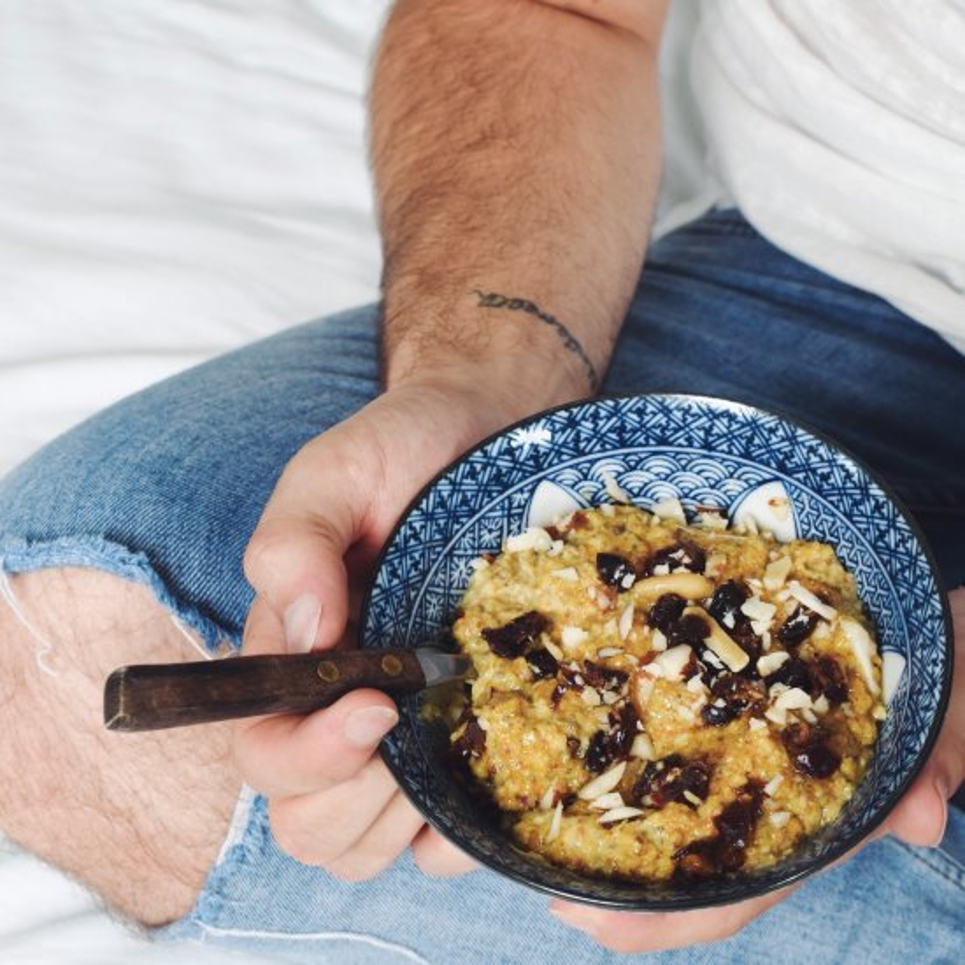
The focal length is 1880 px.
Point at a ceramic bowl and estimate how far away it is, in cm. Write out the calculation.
Location: (657, 474)
Edge pixels: (372, 585), (946, 606)
Size in the image = √((946 - 372)² + (606 - 585)²) = 574 px
Physical size ≈ 16.9 cm
Depth = focal length × physical size / size in the image = 1880 × 16.9 / 574 = 55.4 cm
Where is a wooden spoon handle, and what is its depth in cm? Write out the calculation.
Location: (251, 685)
Edge pixels: (104, 702), (420, 667)
Size in the image = √((420 - 104)² + (702 - 667)²) = 318 px
Physical size ≈ 7.9 cm
Depth = focal length × physical size / size in the image = 1880 × 7.9 / 318 = 46.7 cm
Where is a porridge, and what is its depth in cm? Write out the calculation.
Location: (664, 693)
Edge pixels: (474, 679), (881, 711)
Size in the image = √((881 - 474)² + (711 - 679)²) = 408 px
Physical size ≈ 11.3 cm
Depth = focal length × physical size / size in the image = 1880 × 11.3 / 408 = 52.1 cm
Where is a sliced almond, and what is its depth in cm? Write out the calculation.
Location: (674, 586)
Edge pixels: (636, 586), (713, 586)
Size in the image = 713 - 636 = 77 px
Physical size ≈ 2.2 cm
Depth = focal length × physical size / size in the image = 1880 × 2.2 / 77 = 53.7 cm
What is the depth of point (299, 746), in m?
0.496
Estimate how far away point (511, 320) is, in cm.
68.3
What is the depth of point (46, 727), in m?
0.635
